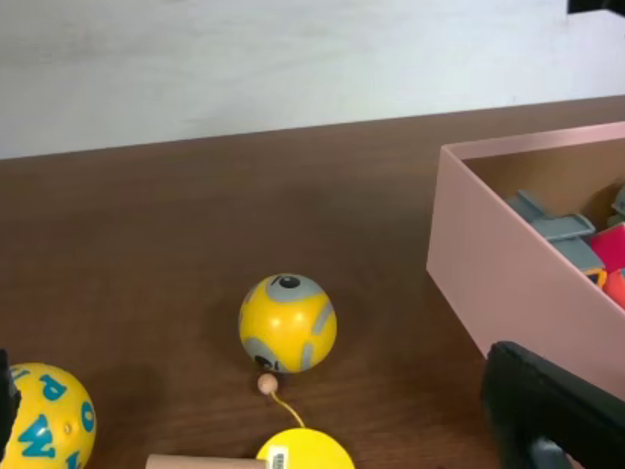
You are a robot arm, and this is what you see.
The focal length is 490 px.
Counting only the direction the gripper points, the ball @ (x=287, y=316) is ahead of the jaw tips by 5.6 inches.
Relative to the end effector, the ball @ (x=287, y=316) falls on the right.
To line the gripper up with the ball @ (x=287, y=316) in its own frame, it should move 0.8 inches right and 4.1 inches down.
